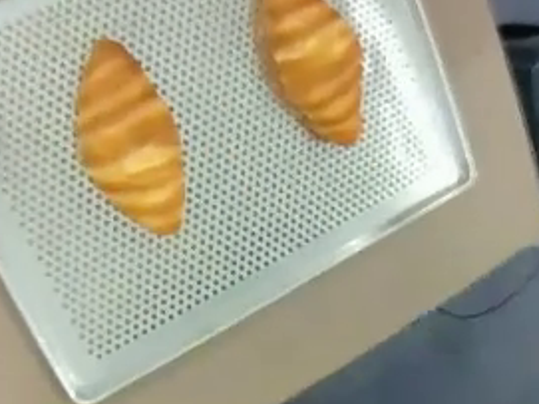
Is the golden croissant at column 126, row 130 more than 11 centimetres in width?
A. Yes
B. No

B.

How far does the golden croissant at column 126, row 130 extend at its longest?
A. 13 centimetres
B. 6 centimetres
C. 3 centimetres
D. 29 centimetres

A.

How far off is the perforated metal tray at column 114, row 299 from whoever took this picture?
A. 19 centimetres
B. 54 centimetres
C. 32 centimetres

B.

